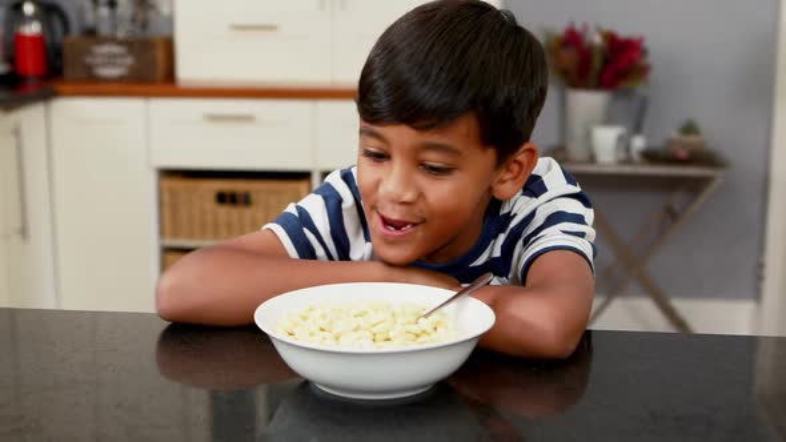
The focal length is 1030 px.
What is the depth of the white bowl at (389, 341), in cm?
82.7
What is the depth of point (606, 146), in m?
3.123
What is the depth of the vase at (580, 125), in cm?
324.4
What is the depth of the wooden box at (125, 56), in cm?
347.3
